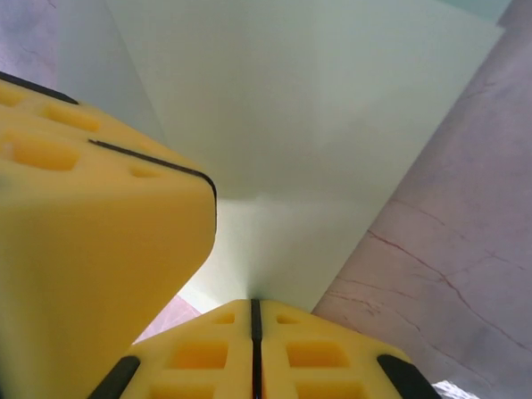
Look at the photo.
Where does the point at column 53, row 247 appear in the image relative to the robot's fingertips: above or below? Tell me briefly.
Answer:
In the image, the point at column 53, row 247 is above the robot's fingertips.
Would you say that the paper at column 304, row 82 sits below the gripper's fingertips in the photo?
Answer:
No.
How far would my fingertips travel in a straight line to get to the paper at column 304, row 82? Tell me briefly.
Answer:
From the end effector fingertips to the paper at column 304, row 82 it is 62 mm.
